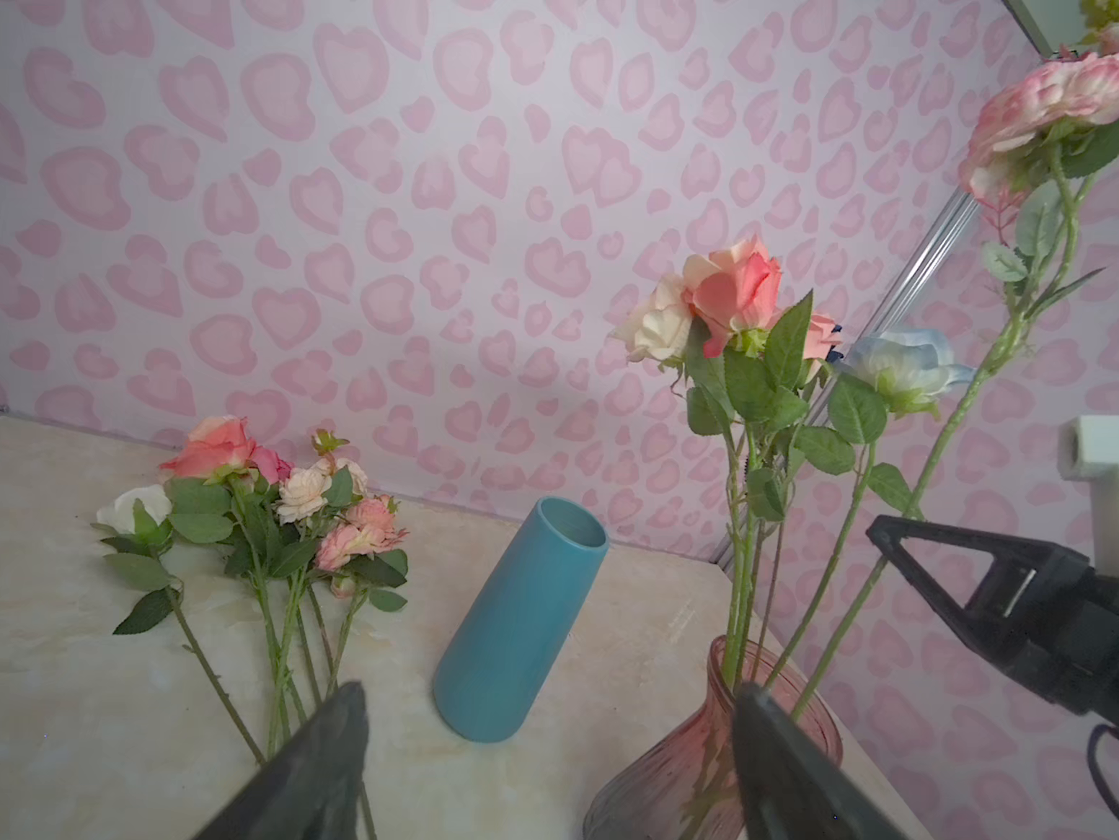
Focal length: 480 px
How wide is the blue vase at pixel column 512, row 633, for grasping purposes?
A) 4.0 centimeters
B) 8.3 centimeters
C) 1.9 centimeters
B
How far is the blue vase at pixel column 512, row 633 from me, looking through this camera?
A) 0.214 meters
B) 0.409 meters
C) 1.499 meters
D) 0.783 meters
B
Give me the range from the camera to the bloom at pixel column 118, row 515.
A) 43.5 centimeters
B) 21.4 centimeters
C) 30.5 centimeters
A
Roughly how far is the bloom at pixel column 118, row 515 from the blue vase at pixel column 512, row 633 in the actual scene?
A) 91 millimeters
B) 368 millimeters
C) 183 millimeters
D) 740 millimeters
B
